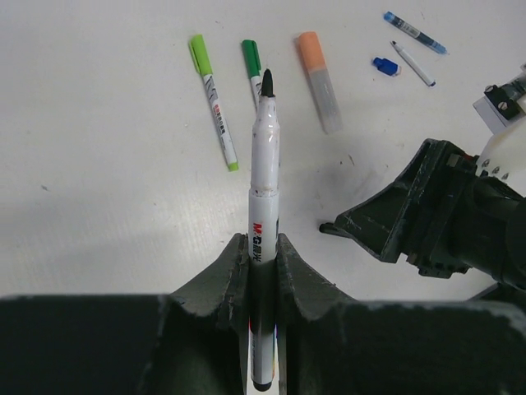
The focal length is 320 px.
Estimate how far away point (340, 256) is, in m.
0.378
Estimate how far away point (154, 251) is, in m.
0.299
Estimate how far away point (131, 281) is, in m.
0.289
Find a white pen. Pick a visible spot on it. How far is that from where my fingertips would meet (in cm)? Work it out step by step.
Where the fingertips would meet: pixel (263, 239), depth ≈ 14.9 cm
White pen: pixel (430, 81), depth ≈ 45.4 cm
Ahead = object depth − fingertip depth = 45.4 − 14.9 = 30.5 cm
Right of the fingertips ≈ 23.7 cm
Down from the fingertips ≈ -18.7 cm
Total distance = √(ahead² + right² + down²) = √(30.5² + 23.7² + (-18.7)²) = 42.9 cm
